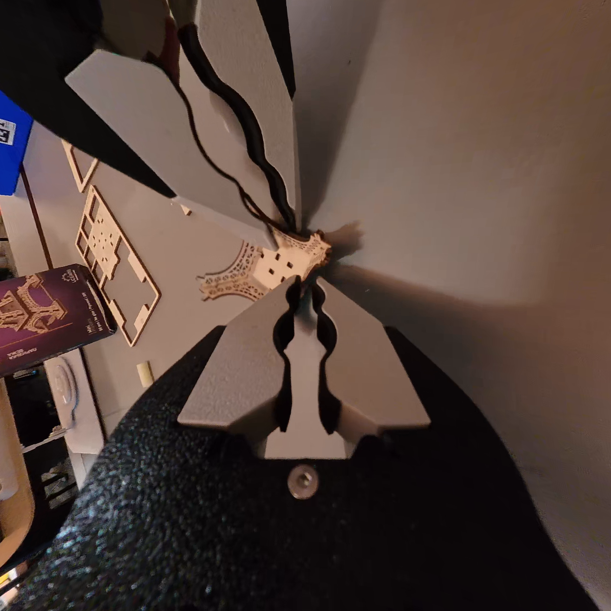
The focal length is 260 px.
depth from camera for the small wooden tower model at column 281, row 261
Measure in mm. Approximately 161 millimeters.
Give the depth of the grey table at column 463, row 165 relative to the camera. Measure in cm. I'd say 11.2 centimeters.
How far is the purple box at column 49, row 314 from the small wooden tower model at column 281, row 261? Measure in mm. I'd say 288 millimeters.
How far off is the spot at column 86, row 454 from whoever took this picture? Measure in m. It's roughly 0.410 meters from the lens.
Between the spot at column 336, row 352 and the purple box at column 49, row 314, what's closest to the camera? The spot at column 336, row 352 is in front.
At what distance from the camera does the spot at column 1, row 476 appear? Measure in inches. It's about 9.8 inches away.
